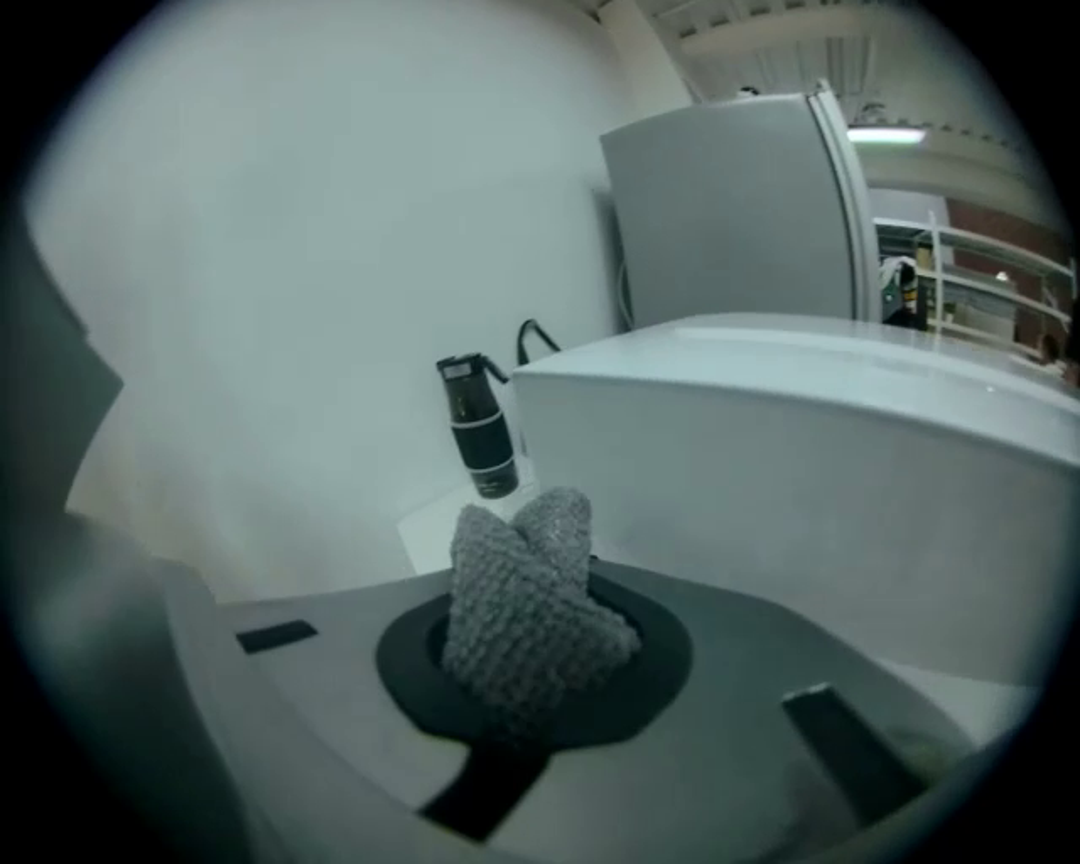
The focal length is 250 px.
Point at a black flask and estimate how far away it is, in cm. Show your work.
Position in the image: (480, 429)
Edge pixels: (467, 354), (501, 497)
Span in pixels = √((501 − 467)² + (497 − 354)²) = 147 px
Actual span ≈ 24.2 cm
Distance = focal length × actual span ÷ span in pixels = 250 × 24.2 ÷ 147 = 41.2 cm
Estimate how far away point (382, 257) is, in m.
0.340
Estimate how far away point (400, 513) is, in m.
0.428
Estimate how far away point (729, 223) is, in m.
0.382
